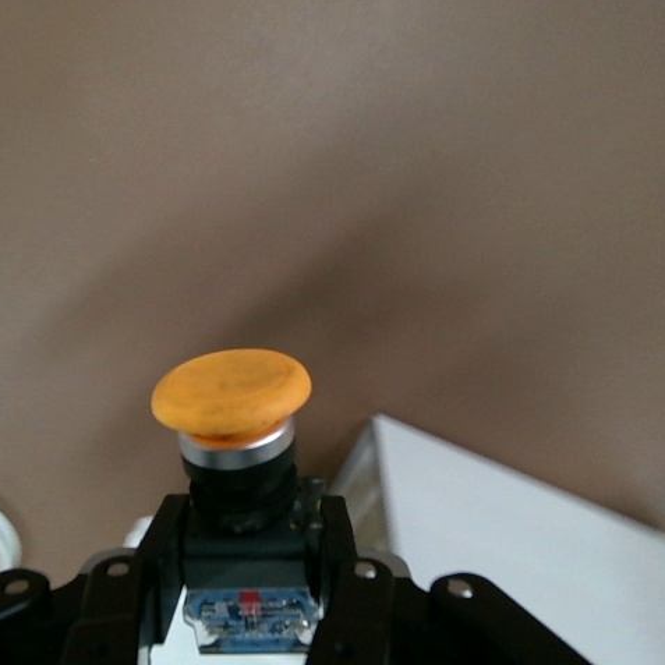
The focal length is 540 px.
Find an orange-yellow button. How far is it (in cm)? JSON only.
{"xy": [229, 393], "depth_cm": 13.0}
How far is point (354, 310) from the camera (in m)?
0.481
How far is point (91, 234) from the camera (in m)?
0.468
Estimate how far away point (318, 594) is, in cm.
13.8
